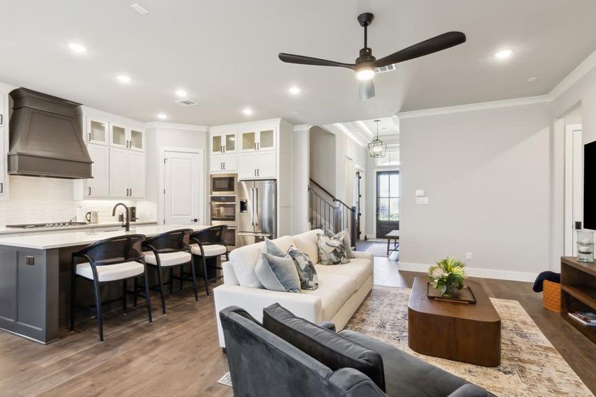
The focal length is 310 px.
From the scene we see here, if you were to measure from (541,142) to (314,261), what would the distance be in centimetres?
404

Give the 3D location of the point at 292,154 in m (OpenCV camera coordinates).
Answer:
(-0.11, -0.94, 6.60)

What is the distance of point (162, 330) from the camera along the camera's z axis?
3.06 m

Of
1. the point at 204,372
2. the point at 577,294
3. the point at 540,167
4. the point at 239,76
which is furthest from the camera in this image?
the point at 540,167

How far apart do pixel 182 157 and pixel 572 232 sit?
270 inches

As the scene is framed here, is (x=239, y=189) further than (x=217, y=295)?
Yes

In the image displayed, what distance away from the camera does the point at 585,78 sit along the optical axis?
11.9 feet

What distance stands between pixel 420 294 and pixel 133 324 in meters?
2.87

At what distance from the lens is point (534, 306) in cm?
363

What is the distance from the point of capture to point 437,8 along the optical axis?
8.53 feet

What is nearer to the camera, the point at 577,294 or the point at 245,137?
the point at 577,294

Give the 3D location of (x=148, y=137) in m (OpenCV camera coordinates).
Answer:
(-3.08, -1.26, 6.47)

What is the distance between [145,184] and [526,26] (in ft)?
21.3

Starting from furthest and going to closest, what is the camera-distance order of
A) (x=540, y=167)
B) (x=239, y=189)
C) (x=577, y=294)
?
(x=239, y=189)
(x=540, y=167)
(x=577, y=294)

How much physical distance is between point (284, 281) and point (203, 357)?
0.89m

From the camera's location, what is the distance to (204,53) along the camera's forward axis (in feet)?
11.2

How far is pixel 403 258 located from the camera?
18.4ft

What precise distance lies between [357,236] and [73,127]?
24.5 feet

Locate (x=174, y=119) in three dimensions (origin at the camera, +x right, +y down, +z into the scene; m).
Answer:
(-2.42, -1.55, 6.14)

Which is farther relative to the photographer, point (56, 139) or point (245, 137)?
point (245, 137)

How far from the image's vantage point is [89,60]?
3593 mm

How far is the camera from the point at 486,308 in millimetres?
2501

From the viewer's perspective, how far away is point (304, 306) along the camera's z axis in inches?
91.5
